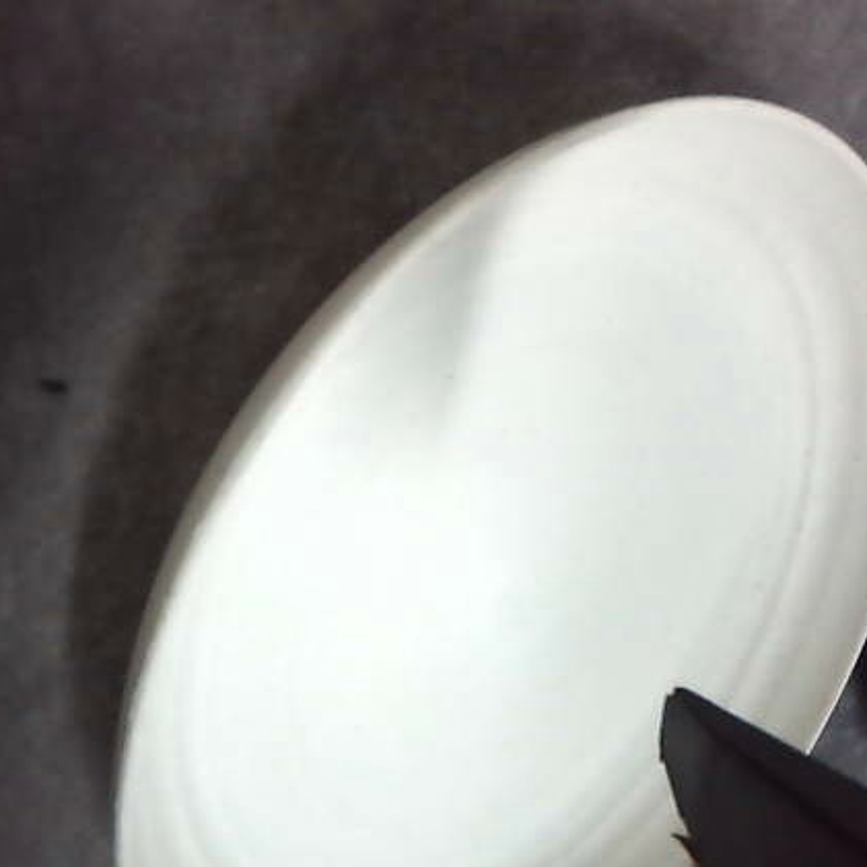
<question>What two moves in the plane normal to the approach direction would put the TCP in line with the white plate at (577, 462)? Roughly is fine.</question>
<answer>51 mm right and 11 mm up in the tool frame.</answer>
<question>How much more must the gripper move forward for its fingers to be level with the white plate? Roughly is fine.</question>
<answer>76 mm forward.</answer>
